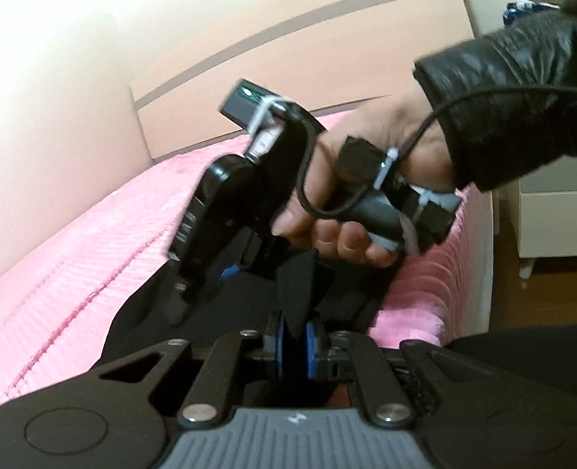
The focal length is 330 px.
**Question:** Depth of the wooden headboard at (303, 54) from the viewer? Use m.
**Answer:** Roughly 1.057 m

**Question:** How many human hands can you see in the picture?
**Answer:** There is one human hand in view.

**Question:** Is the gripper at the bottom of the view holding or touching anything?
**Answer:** The gripper's jaws seem to be at some black fabric lying on the bed, though it's hard to tell whether they are gripping it.

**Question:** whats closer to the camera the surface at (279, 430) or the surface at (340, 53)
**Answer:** The surface at (279, 430)

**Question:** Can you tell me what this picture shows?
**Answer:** A hand coming from a dark sleeve grips a black handheld device with a cable over a pink bed with dark fabric on it, with black gripper parts in the foreground.

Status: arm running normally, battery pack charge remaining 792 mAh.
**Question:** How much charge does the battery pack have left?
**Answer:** The battery pack has 792 mAh of charge left.

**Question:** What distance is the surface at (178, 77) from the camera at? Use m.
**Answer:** Roughly 1.396 m

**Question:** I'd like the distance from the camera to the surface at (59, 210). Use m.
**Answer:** Roughly 1.250 m

